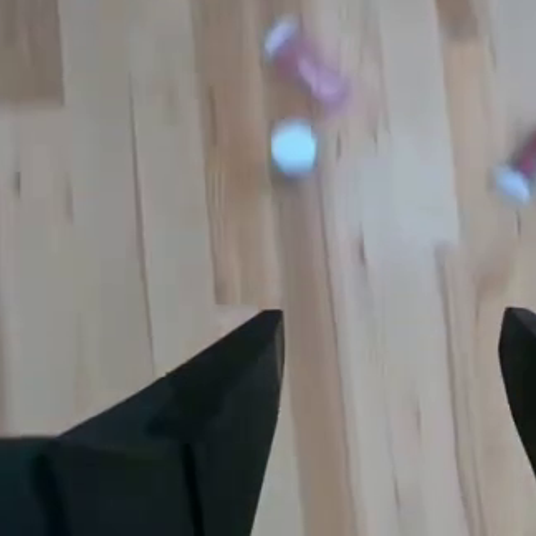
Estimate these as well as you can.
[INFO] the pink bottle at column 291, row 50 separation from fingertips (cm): 31
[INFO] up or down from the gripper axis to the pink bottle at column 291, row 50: up
